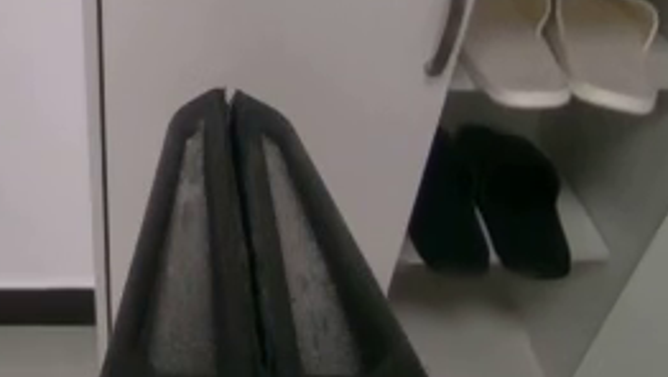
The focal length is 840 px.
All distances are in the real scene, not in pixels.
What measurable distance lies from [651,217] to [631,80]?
158 millimetres

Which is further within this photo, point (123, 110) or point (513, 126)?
point (513, 126)

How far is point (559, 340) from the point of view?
3.158ft

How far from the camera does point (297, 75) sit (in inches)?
21.98

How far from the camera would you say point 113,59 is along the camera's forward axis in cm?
50.9

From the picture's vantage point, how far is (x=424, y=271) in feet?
3.538

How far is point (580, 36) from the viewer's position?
72.9cm

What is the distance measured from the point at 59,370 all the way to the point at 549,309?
1.929ft

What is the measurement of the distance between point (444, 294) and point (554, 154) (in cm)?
21.8

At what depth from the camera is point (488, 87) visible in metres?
0.668

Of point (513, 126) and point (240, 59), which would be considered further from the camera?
point (513, 126)

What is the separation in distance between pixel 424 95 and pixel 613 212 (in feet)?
1.126

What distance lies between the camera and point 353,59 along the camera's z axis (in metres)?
0.561

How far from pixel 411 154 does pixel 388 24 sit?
11.9 cm

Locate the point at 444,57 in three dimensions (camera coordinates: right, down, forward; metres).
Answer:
(0.069, -0.086, 0.570)

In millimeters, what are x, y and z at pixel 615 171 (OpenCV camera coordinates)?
(258, -17, 858)

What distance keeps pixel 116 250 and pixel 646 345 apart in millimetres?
495

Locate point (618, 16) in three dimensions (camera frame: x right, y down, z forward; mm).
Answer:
(226, -142, 739)

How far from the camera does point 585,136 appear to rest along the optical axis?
91.4 centimetres

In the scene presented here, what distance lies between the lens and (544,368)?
3.306ft
